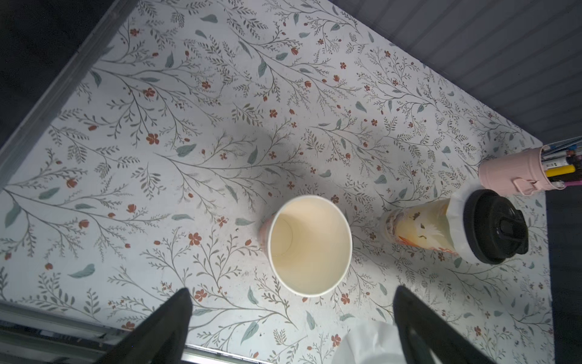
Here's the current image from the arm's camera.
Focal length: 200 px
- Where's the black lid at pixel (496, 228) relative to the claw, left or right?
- Right.
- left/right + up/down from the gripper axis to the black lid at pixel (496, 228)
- Right by 24.8 centimetres and down by 6.9 centimetres.
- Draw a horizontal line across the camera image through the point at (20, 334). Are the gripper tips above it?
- Yes.
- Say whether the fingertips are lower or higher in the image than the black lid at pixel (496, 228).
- Lower.
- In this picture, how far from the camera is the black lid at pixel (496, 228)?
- 24.5 centimetres.
